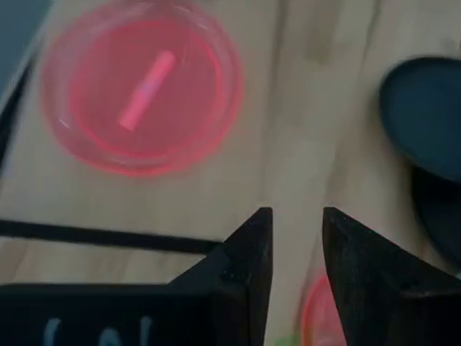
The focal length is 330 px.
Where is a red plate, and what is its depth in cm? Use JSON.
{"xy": [142, 74], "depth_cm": 26.7}
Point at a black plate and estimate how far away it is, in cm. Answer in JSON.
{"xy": [454, 115], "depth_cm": 43.1}
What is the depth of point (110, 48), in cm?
27.0
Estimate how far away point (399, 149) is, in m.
0.395
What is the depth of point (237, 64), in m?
0.277
